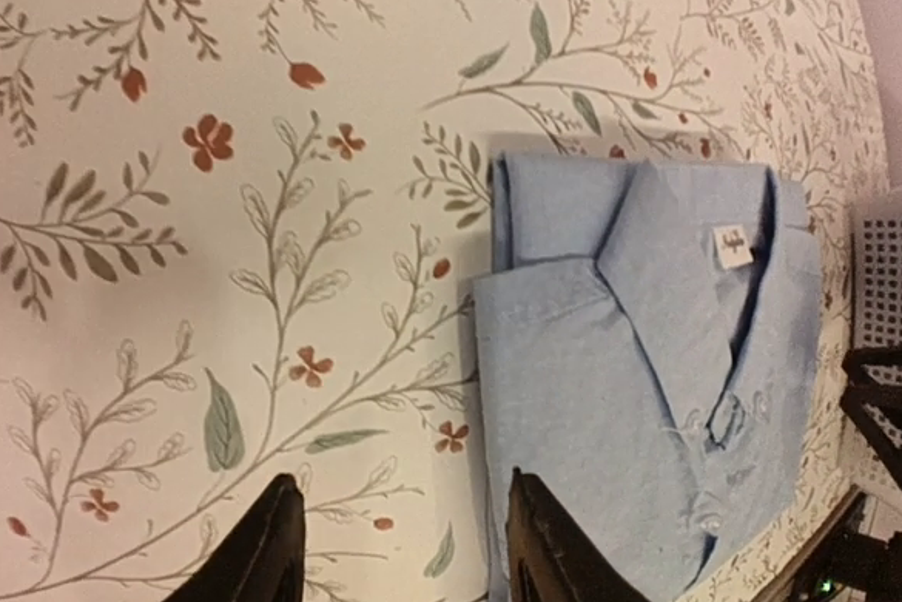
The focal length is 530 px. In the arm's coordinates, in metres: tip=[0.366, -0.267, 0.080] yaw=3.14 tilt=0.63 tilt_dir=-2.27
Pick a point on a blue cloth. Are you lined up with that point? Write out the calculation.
Blue cloth: at (648, 372)
Where the gripper would land if lowered straight down: (305, 394)
Error right in the image ≈ 0.129 m
Error up in the image ≈ -0.004 m
Image right, in the arm's axes = (cos(yaw), sin(yaw)) = (cos(3.14), sin(3.14)) = (-1.000, 0.002)
Image up, in the arm's axes = (-sin(yaw), cos(yaw)) = (-0.002, -1.000)
Move = error right · image right + error up · image up = 0.129 · (-1.000, 0.002) + (-0.004) · (-0.002, -1.000) = (-0.129, 0.004) m
Goal = tip + move = (0.366, -0.267) + (-0.129, 0.004) = (0.237, -0.263) m
Length of the move = √((-0.129)² + 0.004²) = 0.129 m
Lined up (within 0.02 m)? 0.129 ≥ 0.02, so no
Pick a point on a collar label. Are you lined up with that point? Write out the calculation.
Collar label: at (734, 252)
Where the gripper would land if lowered straight down: (305, 394)
Error right in the image ≈ 0.192 m
Error up in the image ≈ 0.043 m
Image right, in the arm's axes = (cos(yaw), sin(yaw)) = (cos(3.14), sin(3.14)) = (-1.000, 0.002)
Image up, in the arm's axes = (-sin(yaw), cos(yaw)) = (-0.002, -1.000)
Move = error right · image right + error up · image up = 0.192 · (-1.000, 0.002) + 0.043 · (-0.002, -1.000) = (-0.192, -0.043) m
Goal = tip + move = (0.366, -0.267) + (-0.192, -0.043) = (0.174, -0.310) m
Length of the move = √((-0.192)² + (-0.043)²) = 0.197 m
Lined up (within 0.02 m)? 0.197 ≥ 0.02, so no
